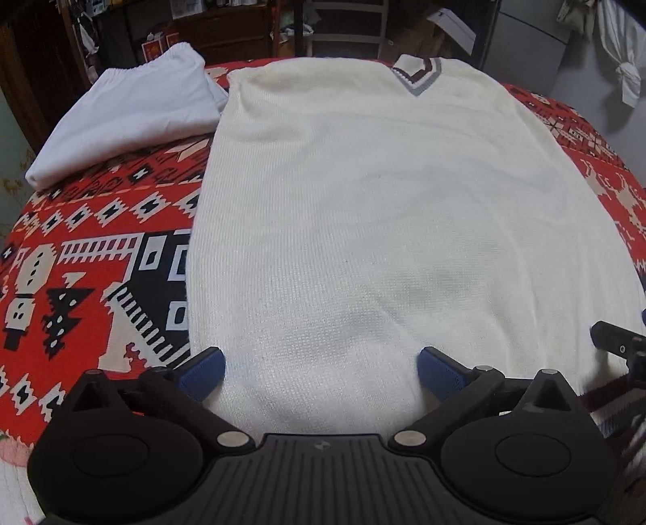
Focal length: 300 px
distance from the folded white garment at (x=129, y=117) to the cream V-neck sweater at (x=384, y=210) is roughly 272 mm
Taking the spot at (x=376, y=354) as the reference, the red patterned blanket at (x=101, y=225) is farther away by 52 mm.
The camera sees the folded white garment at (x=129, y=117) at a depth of 226 mm.
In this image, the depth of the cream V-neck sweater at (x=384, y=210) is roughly 198 mm.
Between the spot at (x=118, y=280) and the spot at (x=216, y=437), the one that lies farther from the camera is the spot at (x=118, y=280).
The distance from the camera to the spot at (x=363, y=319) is 157 mm.
